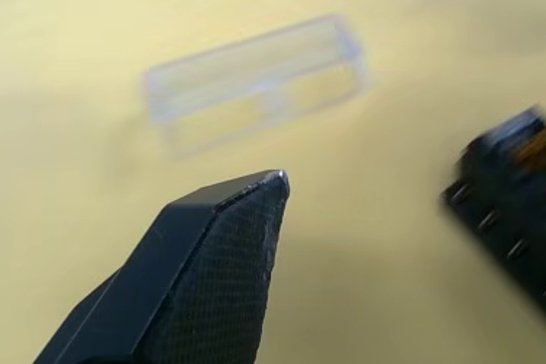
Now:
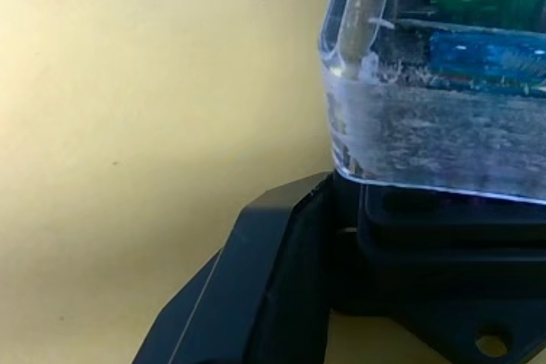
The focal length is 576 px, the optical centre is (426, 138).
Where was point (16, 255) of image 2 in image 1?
[316, 278]
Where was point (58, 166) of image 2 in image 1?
[338, 231]
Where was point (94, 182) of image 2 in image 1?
[358, 246]
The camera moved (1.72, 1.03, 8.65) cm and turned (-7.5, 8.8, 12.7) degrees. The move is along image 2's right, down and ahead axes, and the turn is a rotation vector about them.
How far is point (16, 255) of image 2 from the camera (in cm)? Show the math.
In image 1: (316, 278)
Lens distortion: too large to triangulate
Estimated depth: about 10.3 cm
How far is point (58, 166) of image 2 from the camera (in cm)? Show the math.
In image 1: (338, 231)
Lens distortion: small
Without the rotation = (338, 231) rotated by (7.5, -8.8, -12.7) degrees = (262, 184)
Shift in x = 262 - 58 = 204 px
Pixels from centre = 262 - 426 = -164 px
Depth = (focal length * move right - pixels from centre * move ahead) / shift = (576 * 1.72 - (-164) * 8.65) / 204 = (990.72 - (-1418.6)) / 204 = 2409.32 / 204 = 11.8 cm
